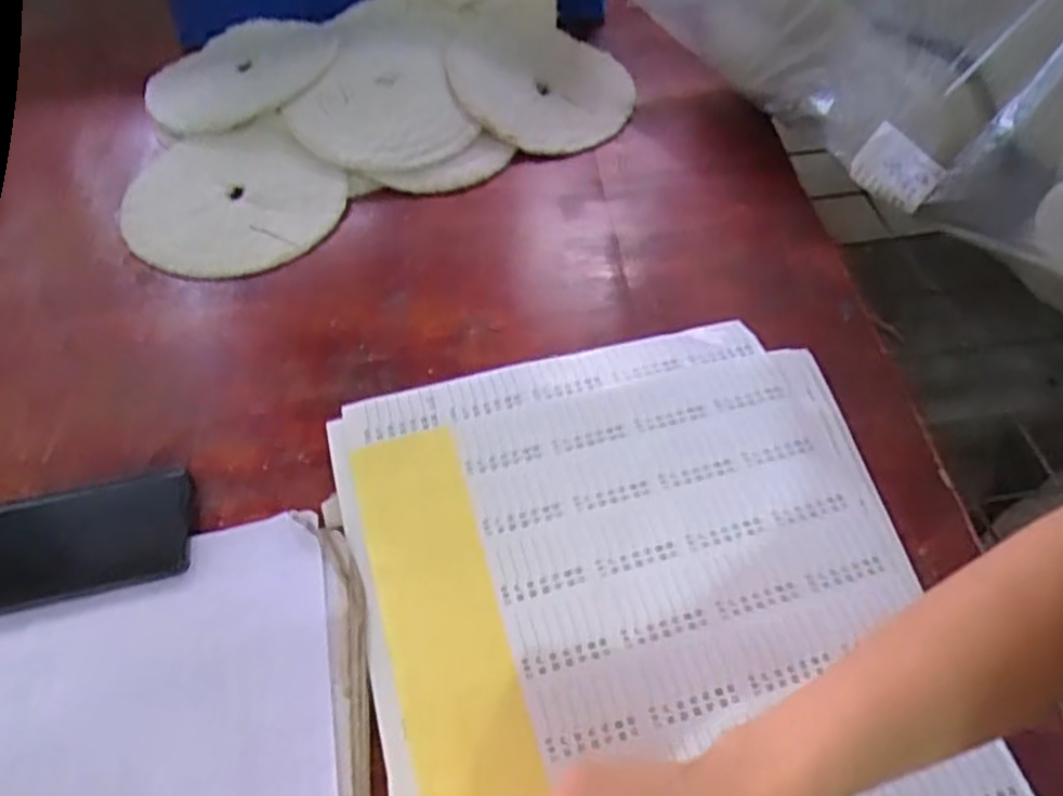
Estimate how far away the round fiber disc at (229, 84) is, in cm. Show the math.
Endpoints: (156, 123), (325, 27)
Real span ≈ 18.9 cm
Apparent span = √((325 − 156)² + (123 − 27)²) = 194 px
Focal length ≈ 760 px
Distance = focal length × real span ÷ apparent span = 760 × 18.9 ÷ 194 = 74.0 cm
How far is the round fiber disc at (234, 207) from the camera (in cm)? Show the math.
Endpoints: (121, 236), (346, 174)
Real span ≈ 20.1 cm
Apparent span = √((346 − 121)² + (236 − 174)²) = 233 px
Distance = focal length × real span ÷ apparent span = 760 × 20.1 ÷ 233 = 65.6 cm
